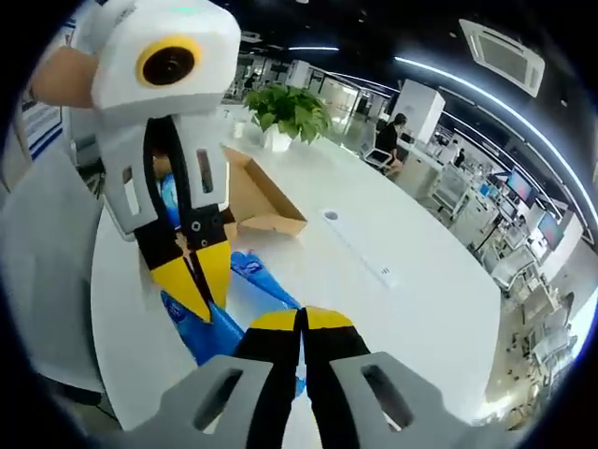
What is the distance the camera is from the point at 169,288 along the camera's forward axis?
85mm

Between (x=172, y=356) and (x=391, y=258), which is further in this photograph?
(x=391, y=258)

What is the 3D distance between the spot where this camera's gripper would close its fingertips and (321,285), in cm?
24.0

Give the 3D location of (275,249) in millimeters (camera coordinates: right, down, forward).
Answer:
(-50, 57, 396)

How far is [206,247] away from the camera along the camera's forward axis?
101 millimetres

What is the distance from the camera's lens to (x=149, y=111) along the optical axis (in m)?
0.068

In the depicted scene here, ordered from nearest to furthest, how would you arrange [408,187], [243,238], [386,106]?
1. [243,238]
2. [408,187]
3. [386,106]

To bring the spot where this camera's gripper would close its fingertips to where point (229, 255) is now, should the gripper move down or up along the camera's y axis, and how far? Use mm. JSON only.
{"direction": "up", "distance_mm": 35}

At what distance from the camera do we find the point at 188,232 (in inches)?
3.79

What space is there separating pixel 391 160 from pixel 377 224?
2.392 metres

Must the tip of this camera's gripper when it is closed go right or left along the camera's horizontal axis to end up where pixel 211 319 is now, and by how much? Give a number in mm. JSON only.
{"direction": "left", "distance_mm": 63}

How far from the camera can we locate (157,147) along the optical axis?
0.328ft

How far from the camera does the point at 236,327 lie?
0.330 feet

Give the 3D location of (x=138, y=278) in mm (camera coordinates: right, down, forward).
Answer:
(-278, 98, 246)

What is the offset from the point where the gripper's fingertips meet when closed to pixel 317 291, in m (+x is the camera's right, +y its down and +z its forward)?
(0.021, 0.072, 0.216)

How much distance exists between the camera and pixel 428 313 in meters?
0.351

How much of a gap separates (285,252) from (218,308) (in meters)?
0.297

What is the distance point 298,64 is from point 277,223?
22.005 feet

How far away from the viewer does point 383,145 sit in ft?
8.228

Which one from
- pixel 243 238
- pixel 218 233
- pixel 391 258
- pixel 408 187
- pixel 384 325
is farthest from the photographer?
pixel 408 187

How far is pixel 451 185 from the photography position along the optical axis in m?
2.203

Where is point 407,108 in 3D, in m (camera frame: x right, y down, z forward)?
(2.920, -3.032, 4.098)

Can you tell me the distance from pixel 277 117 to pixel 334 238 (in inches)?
19.62

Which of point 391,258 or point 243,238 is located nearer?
point 243,238

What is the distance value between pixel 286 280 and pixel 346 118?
5.736m

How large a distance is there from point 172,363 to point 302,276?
0.902 ft

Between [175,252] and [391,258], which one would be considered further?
[391,258]
